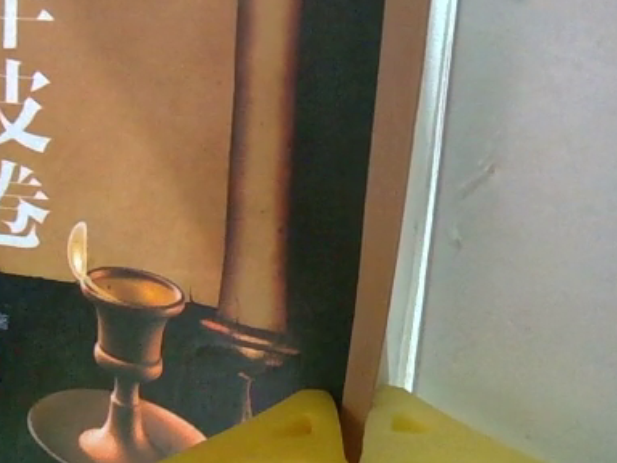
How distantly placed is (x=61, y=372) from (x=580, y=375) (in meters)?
0.077

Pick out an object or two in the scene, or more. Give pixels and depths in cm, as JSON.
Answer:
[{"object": "orange-panel book", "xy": [108, 139], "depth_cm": 9.6}]

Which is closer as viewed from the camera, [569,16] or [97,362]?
[569,16]

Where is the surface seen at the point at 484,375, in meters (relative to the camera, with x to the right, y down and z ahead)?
(0.025, 0.021, 0.091)

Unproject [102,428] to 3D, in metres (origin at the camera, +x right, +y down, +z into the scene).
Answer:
(-0.032, 0.031, 0.102)

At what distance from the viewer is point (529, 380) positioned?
0.087 metres

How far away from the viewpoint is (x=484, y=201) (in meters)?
0.088

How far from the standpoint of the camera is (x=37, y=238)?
0.333 ft

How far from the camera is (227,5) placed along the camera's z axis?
8.7 centimetres

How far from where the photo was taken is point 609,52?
0.252 feet

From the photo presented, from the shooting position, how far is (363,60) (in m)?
0.083

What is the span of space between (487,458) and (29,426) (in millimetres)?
73

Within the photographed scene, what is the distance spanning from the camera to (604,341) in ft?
0.264

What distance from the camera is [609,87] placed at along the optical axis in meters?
0.077

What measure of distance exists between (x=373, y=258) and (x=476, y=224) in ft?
0.057

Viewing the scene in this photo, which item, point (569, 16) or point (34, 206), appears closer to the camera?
point (569, 16)
